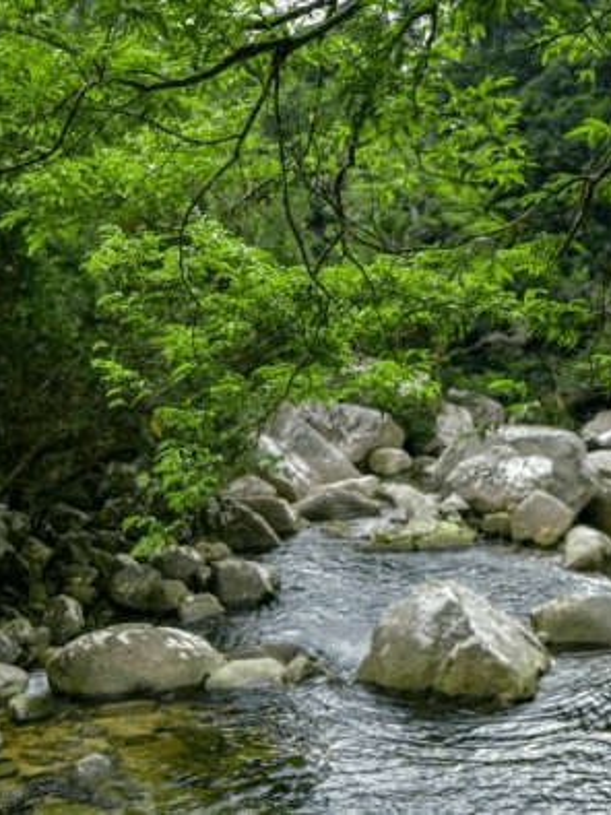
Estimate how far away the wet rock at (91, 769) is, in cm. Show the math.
Opposite edges: (73, 769), (115, 769)
Actual size: about 27.9 cm
Size in the image = 115 - 73 = 42 px
Focal length: about 1090 px
Distance = focal length * actual size / size in the image = 1090 * 27.9 / 42 = 724.1 cm
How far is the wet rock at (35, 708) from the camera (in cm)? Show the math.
Opposite edges: (7, 709), (56, 701)
Actual size: about 38.4 cm
Size in the image = sqrt((56 - 7)^2 + (709 - 701)^2) = 50 px
Distance = focal length * actual size / size in the image = 1090 * 38.4 / 50 = 837.1 cm
